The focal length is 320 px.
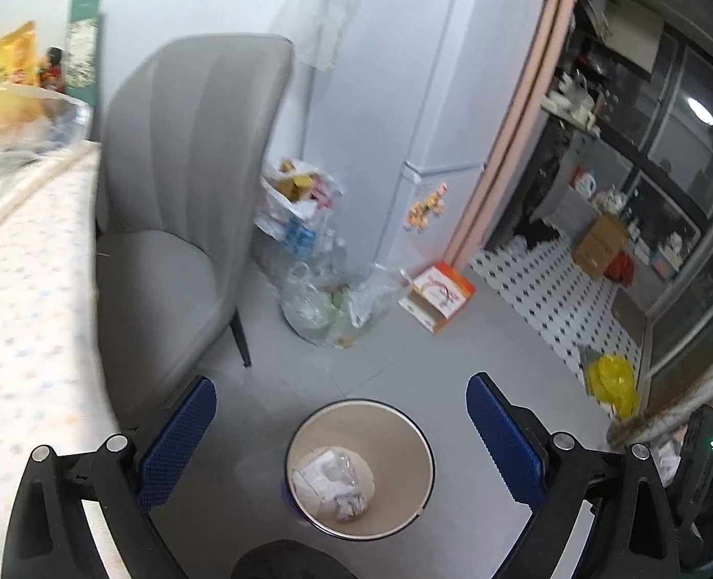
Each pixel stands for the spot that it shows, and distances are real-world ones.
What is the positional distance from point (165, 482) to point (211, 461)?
0.852 meters

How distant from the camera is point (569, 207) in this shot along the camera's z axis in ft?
7.128

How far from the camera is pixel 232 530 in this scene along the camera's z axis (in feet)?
1.961

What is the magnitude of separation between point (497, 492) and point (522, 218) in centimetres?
148.4

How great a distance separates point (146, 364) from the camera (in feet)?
1.421

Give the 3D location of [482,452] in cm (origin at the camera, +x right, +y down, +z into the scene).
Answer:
(43.3, 54.9, 90.4)

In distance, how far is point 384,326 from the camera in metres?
1.177

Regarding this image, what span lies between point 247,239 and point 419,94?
574mm

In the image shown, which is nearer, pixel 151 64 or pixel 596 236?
pixel 151 64

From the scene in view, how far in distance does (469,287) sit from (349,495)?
0.966 metres

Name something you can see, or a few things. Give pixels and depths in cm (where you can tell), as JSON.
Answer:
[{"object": "round beige trash bin", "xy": [411, 438], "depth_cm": 50.2}, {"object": "clear plastic bottle", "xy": [335, 471]}, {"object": "fridge", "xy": [391, 115], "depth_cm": 77.8}, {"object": "orange-white box", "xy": [438, 296], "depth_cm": 118.9}, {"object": "grey chair", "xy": [176, 227], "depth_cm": 63.7}]

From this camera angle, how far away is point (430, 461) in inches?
18.01

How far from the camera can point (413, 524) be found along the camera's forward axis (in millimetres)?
714

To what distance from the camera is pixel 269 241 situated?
1.087m

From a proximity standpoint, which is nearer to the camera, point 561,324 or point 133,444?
point 133,444

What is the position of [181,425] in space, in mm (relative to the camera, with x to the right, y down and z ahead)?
(-52, 41, 77)

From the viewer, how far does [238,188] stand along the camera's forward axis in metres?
0.436

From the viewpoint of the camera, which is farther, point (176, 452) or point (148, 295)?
point (148, 295)
